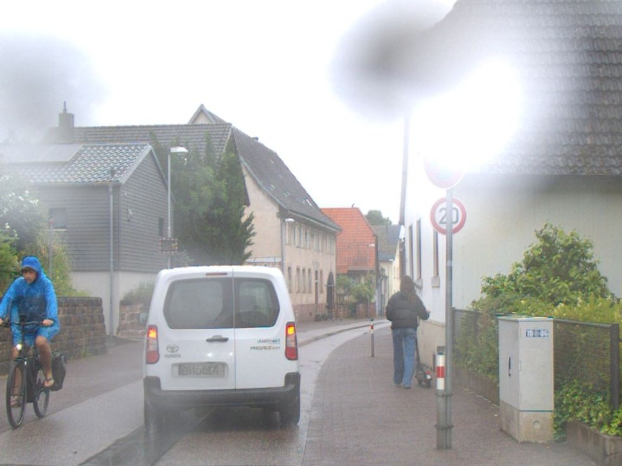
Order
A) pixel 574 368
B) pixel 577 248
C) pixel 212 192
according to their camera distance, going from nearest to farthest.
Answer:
pixel 574 368 → pixel 577 248 → pixel 212 192

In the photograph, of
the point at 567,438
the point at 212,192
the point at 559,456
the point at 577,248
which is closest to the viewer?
the point at 559,456

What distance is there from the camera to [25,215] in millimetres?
24510

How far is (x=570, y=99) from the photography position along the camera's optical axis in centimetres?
1875

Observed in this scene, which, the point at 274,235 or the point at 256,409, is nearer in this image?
the point at 256,409

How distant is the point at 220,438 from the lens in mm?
10923

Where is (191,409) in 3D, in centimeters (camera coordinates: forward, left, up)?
(1113, 128, -181)

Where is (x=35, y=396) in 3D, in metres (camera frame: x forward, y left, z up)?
(12.12, 3.24, -1.83)

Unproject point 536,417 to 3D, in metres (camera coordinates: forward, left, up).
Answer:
(9.55, -2.09, -1.63)

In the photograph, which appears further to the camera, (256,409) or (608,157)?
(608,157)

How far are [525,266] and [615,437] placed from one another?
29.1 ft

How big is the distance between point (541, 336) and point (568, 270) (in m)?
8.13

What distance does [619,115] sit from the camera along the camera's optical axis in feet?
60.8

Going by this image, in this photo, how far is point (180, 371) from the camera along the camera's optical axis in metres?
11.0

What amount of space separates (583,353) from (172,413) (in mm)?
4339

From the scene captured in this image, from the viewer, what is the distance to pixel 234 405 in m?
11.1

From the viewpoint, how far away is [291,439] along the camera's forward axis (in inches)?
430

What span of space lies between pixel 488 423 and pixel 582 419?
156 centimetres

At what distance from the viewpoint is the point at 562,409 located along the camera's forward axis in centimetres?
962

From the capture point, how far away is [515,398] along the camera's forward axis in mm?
10021

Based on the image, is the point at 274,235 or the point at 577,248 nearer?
the point at 577,248

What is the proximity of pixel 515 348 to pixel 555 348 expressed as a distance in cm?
49

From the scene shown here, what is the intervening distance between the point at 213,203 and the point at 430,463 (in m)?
36.3
